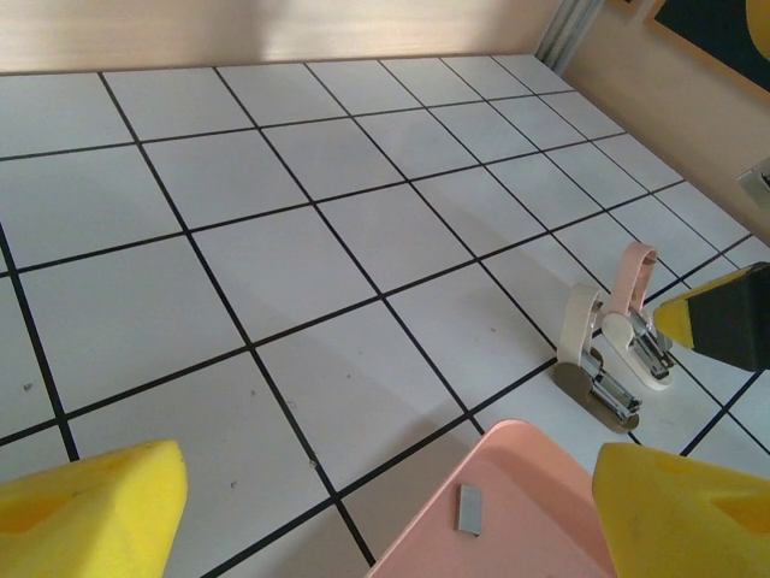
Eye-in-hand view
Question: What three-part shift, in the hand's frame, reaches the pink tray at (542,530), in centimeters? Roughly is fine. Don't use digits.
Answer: nine centimetres to the right; sixteen centimetres down; eleven centimetres forward

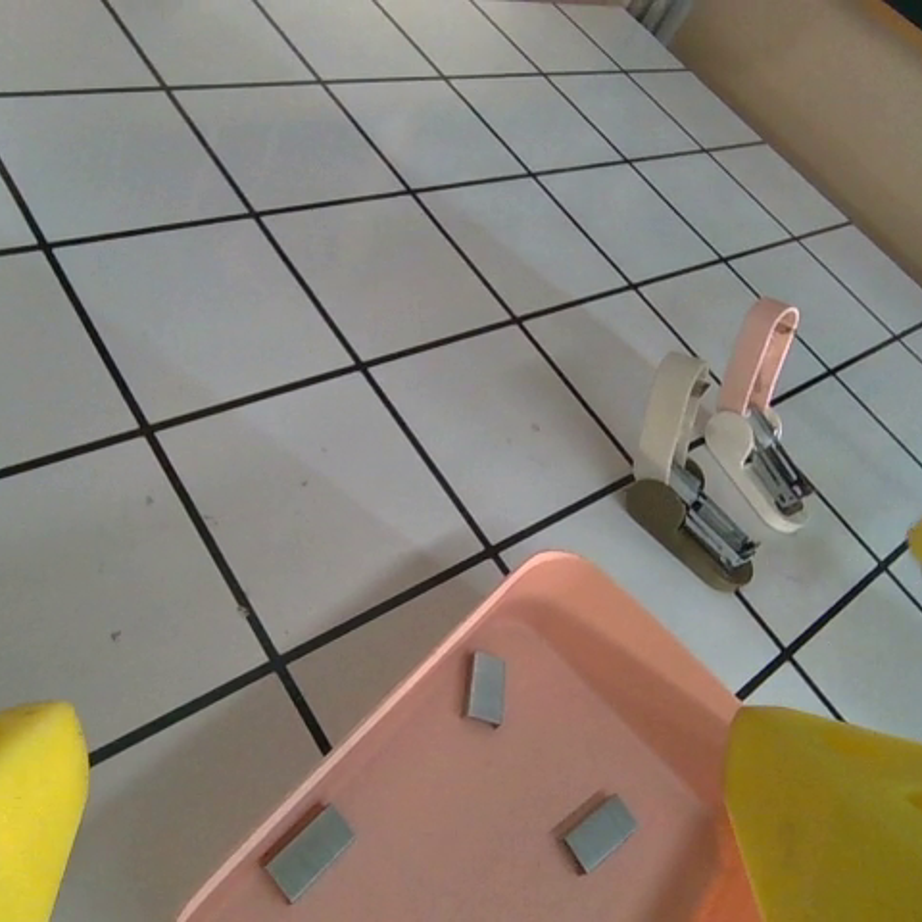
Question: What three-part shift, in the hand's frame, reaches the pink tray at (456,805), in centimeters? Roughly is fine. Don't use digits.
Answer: two centimetres to the right; thirteen centimetres down; ten centimetres forward

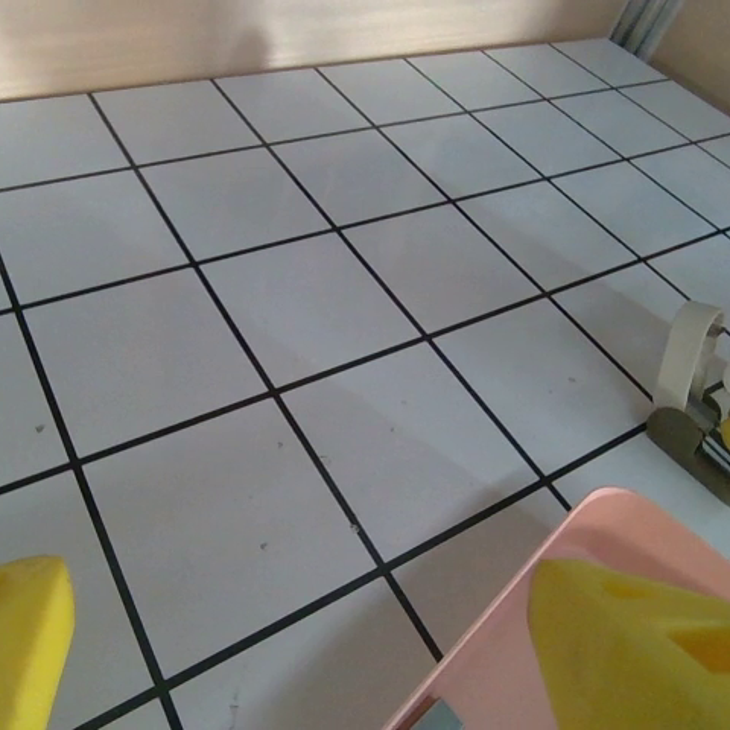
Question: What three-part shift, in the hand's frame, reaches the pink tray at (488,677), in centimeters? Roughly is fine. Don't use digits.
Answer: seven centimetres to the right; fourteen centimetres down; nine centimetres forward

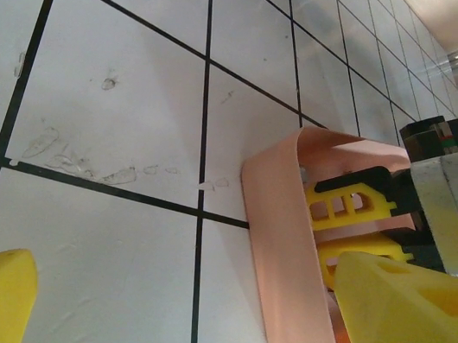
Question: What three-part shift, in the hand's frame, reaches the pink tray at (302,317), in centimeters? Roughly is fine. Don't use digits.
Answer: six centimetres to the right; seven centimetres down; four centimetres forward

